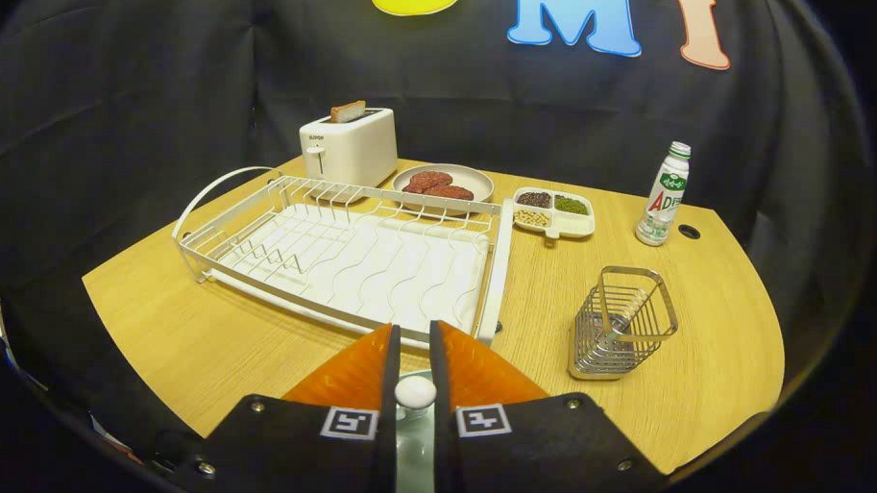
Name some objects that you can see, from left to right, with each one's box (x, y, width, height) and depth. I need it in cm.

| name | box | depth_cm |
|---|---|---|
| white dish rack | [172, 166, 341, 183] | 42.0 |
| white toaster | [300, 108, 98, 78] | 56.5 |
| white plate | [390, 163, 105, 53] | 64.6 |
| white divided dish | [512, 186, 84, 54] | 48.8 |
| metal wire basket | [569, 266, 109, 114] | 28.2 |
| white green bottle | [635, 141, 56, 105] | 38.3 |

